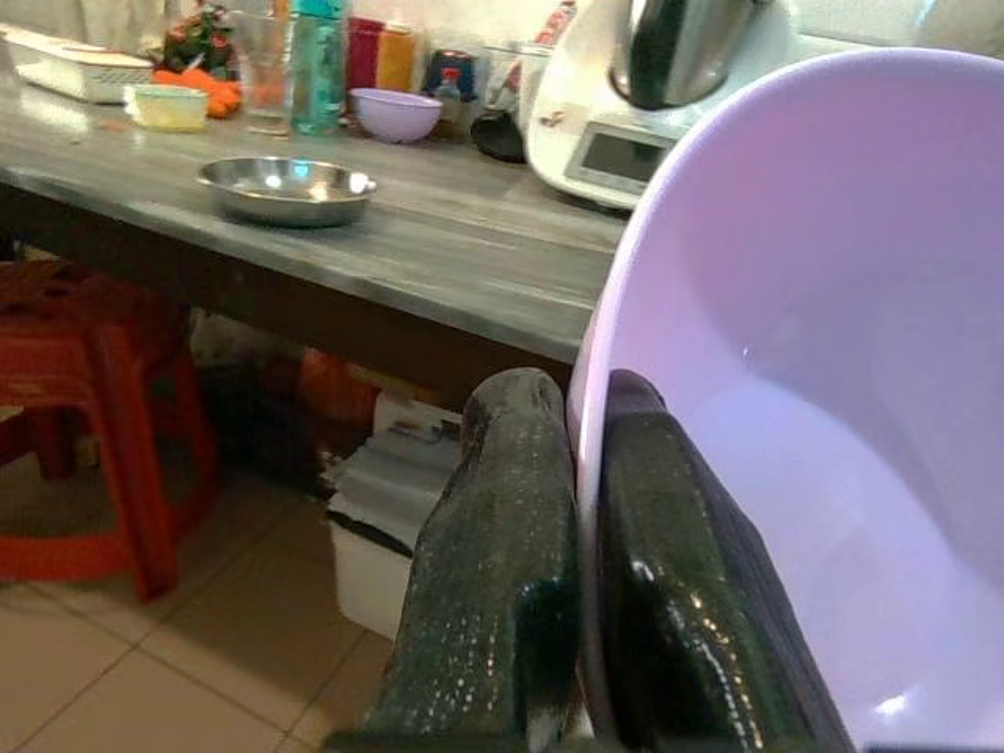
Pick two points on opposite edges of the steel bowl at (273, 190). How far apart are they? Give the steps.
True span ≈ 13.3 cm
Opposite edges: (205, 184), (367, 200)
Span in pixels = √((367 - 205)² + (200 - 184)²) = 163 px
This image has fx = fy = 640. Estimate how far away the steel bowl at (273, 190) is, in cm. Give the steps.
Distance = focal length × true span / span in pixels = 640 × 13.3 / 163 = 52.2 cm
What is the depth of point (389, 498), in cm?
93.6
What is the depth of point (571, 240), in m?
0.65
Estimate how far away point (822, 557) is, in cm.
12.8
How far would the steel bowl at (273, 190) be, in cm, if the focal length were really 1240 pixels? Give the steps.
Distance = focal length × true span / span in pixels = 1240 × 13.3 / 163 = 101.2 cm
